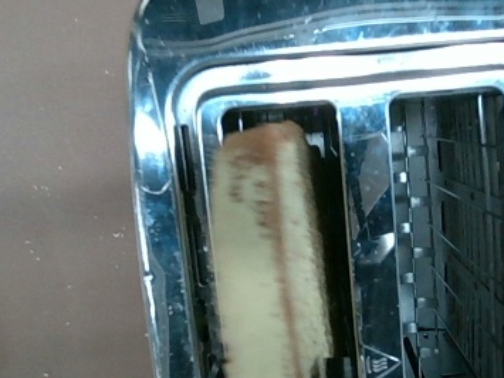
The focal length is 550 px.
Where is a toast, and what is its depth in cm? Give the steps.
Position in the image: (271, 286)
Opposite edges: (218, 314), (327, 304)
Size in the image = sqrt((327 - 218)^2 + (314 - 304)^2) = 109 px
Actual size: about 3.1 cm
Depth = focal length * actual size / size in the image = 550 * 3.1 / 109 = 15.6 cm
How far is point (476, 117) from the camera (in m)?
0.205
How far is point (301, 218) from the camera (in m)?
0.153
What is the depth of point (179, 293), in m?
0.179
